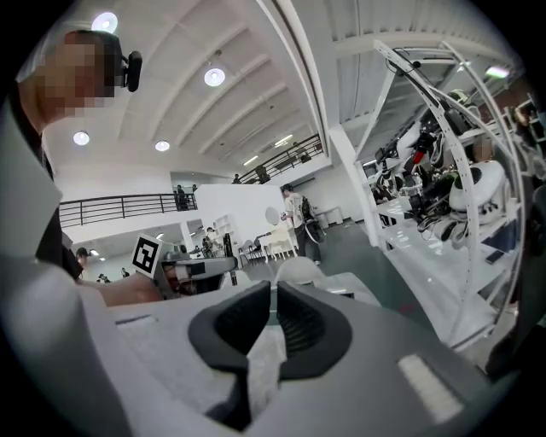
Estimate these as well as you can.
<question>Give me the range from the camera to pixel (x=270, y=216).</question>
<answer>Roughly 4.086 metres from the viewpoint.</answer>
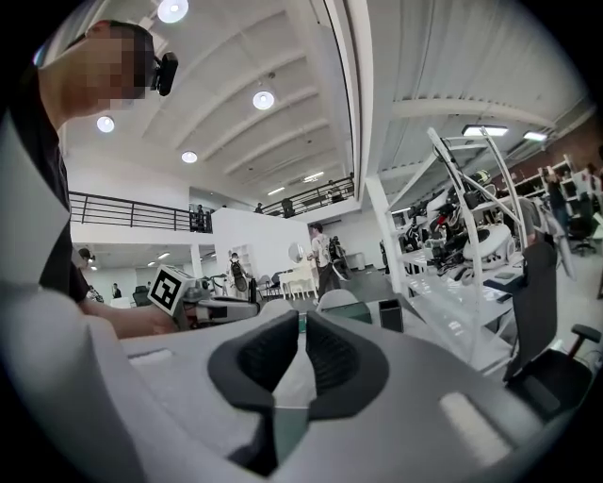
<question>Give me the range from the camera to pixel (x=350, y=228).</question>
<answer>Roughly 6.068 metres from the viewpoint.</answer>
